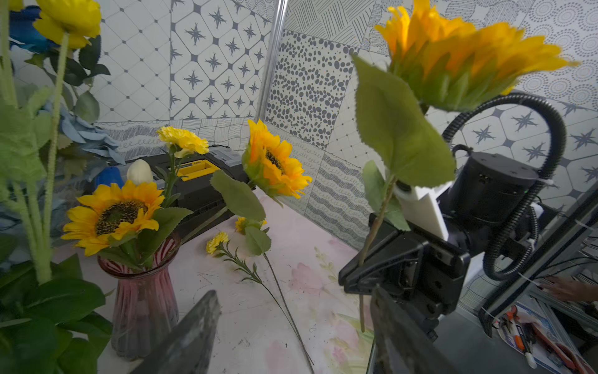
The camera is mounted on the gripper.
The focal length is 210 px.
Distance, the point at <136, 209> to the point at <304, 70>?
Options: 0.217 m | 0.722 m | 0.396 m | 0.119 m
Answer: 0.722 m
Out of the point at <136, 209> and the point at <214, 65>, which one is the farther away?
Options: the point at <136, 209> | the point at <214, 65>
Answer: the point at <214, 65>
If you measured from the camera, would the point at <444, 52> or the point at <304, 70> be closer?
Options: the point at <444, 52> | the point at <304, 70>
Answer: the point at <444, 52>
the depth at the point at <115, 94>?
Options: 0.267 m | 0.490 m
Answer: 0.490 m
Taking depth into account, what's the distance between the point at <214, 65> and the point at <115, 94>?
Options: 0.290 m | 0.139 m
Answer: 0.290 m
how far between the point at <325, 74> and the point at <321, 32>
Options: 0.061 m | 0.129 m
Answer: 0.129 m
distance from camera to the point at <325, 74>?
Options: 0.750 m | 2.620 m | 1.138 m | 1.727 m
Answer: 0.750 m
